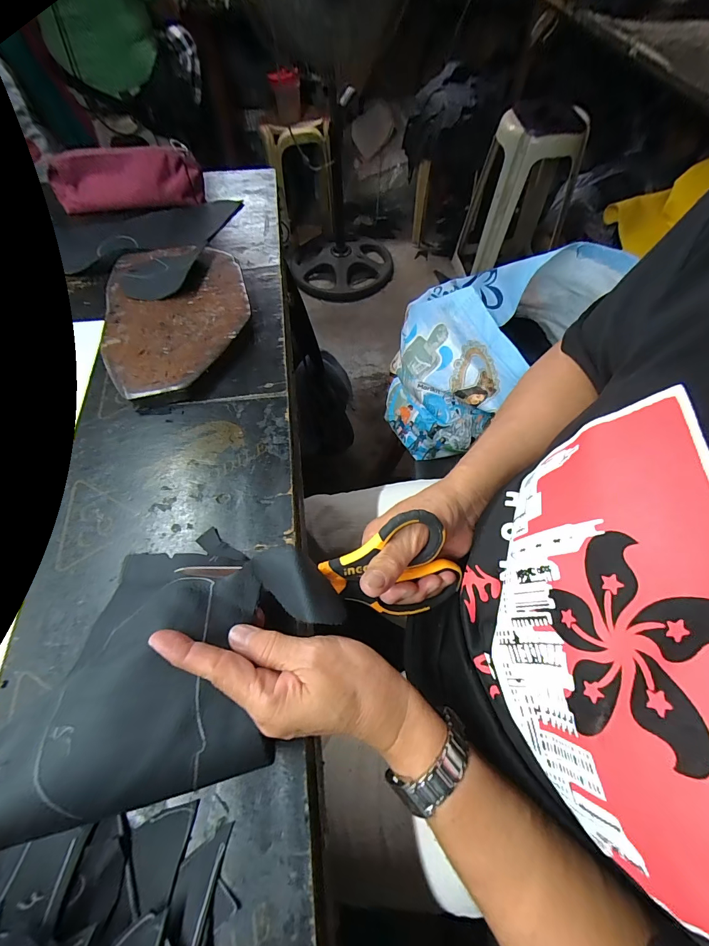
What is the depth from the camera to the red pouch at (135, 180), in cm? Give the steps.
Edges: (49, 185), (202, 173)
Actual size across the line of sight ≈ 24.8 cm
Apparent size = √((202 - 49)² + (185 - 173)²) = 153 px
Focal length ≈ 360 px
Distance = focal length · actual size / apparent size = 360 · 24.8 / 153 = 58.4 cm
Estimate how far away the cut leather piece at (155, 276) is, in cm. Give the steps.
Edges: (117, 276), (199, 258)
Actual size across the line of sight ≈ 11.2 cm
Apparent size = √((199 - 117)² + (276 - 258)²) = 84 px
Distance = focal length · actual size / apparent size = 360 · 11.2 / 84 = 48.0 cm
